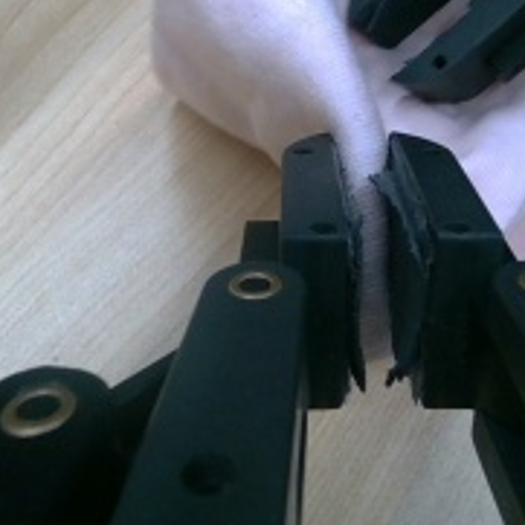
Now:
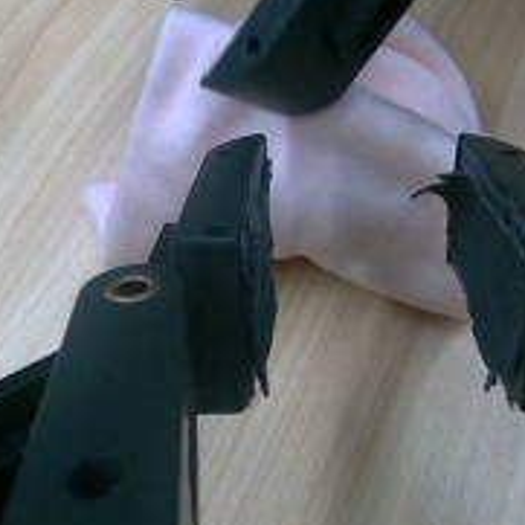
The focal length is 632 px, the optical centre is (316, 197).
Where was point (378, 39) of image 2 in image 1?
moved
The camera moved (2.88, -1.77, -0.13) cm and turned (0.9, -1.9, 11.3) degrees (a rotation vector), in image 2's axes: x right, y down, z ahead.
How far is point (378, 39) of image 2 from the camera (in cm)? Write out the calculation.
In image 1: it moved, so can't triangulate
Estimated depth ≈ 10.7 cm
